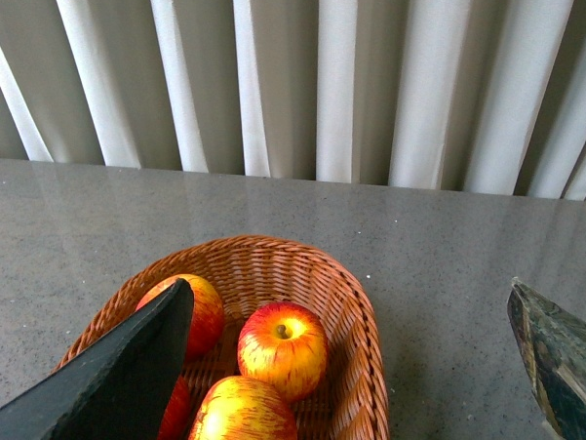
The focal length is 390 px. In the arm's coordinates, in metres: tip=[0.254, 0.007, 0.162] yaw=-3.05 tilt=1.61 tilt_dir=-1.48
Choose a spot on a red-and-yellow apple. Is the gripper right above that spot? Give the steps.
Red-and-yellow apple: at (209, 317)
Going straight down, the gripper lands: below the image
Offset right in the image ≈ -0.088 m
Offset up in the image ≈ 0.166 m
Image right, in the arm's axes = (cos(yaw), sin(yaw)) = (cos(-3.05), sin(-3.05)) = (-0.996, -0.091)
Image up, in the arm's axes = (-sin(yaw), cos(yaw)) = (0.091, -0.996)
Move = offset right × image right + offset up × image up = -0.088 × (-0.996, -0.091) + 0.166 × (0.091, -0.996) = (0.103, -0.157) m
New position = tip + move = (0.254, 0.007) + (0.103, -0.157) = (0.357, -0.150) m
Length of the move = √(0.103² + (-0.157)²) = 0.188 m
Lined up (within 0.02 m)? 0.188 ≥ 0.02, so no
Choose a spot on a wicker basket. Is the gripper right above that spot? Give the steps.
Wicker basket: at (254, 271)
Going straight down, the gripper lands: below the image
Offset right in the image ≈ -0.063 m
Offset up in the image ≈ 0.260 m
Image right, in the arm's axes = (cos(yaw), sin(yaw)) = (cos(-3.05), sin(-3.05)) = (-0.996, -0.091)
Image up, in the arm's axes = (-sin(yaw), cos(yaw)) = (0.091, -0.996)
Move = offset right × image right + offset up × image up = -0.063 × (-0.996, -0.091) + 0.260 × (0.091, -0.996) = (0.086, -0.253) m
New position = tip + move = (0.254, 0.007) + (0.086, -0.253) = (0.340, -0.246) m
Length of the move = √(0.086² + (-0.253)²) = 0.267 m
Lined up (within 0.02 m)? 0.267 ≥ 0.02, so no
